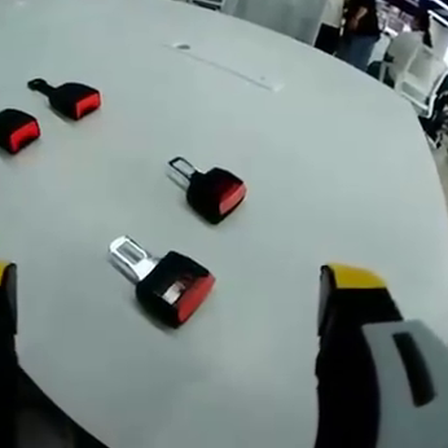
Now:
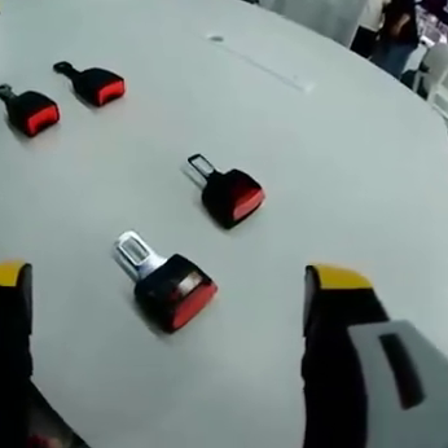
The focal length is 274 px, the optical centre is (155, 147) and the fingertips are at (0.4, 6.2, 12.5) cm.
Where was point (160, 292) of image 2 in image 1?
[161, 289]
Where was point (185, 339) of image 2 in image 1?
[189, 333]
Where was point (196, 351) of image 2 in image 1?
[200, 344]
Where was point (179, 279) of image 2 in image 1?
[178, 274]
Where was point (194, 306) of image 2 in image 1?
[196, 298]
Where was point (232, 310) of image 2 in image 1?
[231, 300]
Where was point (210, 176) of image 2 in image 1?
[192, 177]
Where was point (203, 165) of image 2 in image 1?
[185, 166]
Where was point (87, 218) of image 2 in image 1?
[77, 227]
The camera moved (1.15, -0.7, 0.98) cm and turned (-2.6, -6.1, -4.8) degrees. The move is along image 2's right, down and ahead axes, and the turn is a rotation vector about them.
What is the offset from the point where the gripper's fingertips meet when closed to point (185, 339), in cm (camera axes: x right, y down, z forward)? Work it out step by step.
Same point in image 1: (189, 333)
Lens distortion: too large to triangulate
Depth ≈ 17.2 cm
Right of the camera ≈ 2.3 cm
Down from the camera ≈ 14.8 cm
Offset = (right, down, depth) − fingertips = (2.3, 14.8, 17.2) − (0.4, 6.2, 12.5) = (1.9, 8.6, 4.7) cm
Between the fingers? no
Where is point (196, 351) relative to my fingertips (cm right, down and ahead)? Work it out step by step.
Same point in image 1: (200, 344)
Lens distortion: too large to triangulate
Depth ≈ 16.5 cm
Right of the camera ≈ 3.1 cm
Down from the camera ≈ 15.6 cm
Offset = (right, down, depth) − fingertips = (3.1, 15.6, 16.5) − (0.4, 6.2, 12.5) = (2.7, 9.4, 4.0) cm
Between the fingers? no
